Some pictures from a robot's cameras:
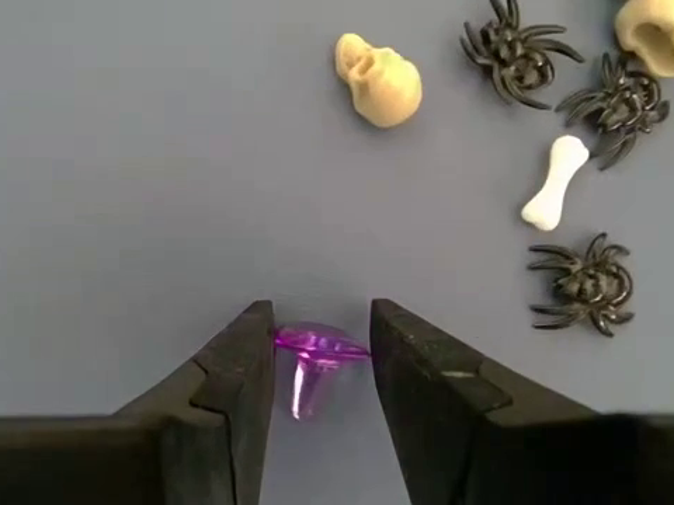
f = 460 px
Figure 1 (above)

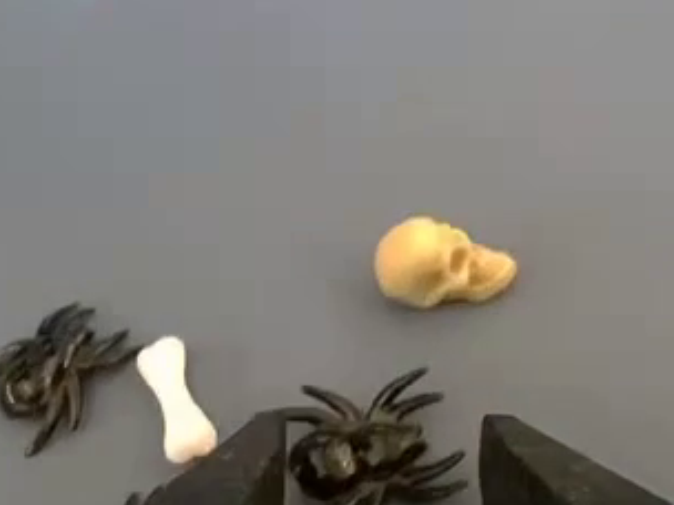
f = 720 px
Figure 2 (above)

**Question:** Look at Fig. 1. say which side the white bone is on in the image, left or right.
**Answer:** right

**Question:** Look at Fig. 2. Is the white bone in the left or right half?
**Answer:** left

